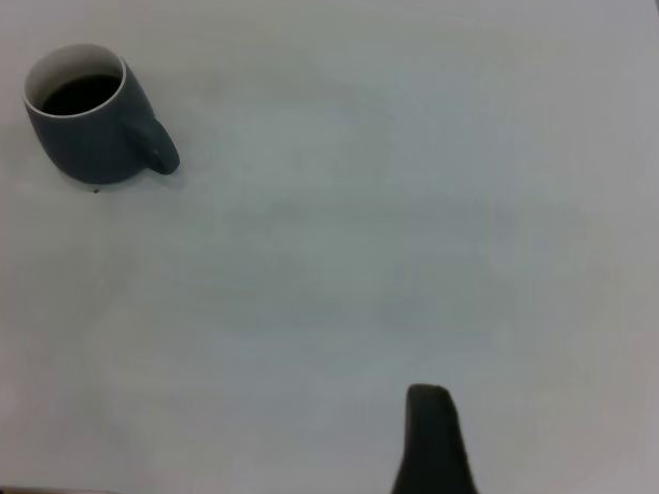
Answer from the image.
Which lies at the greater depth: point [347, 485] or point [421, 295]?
Point [421, 295]
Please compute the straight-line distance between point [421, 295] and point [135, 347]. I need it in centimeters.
Roughly 22.4 centimetres
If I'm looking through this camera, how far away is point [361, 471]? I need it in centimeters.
Roughly 45.1 centimetres
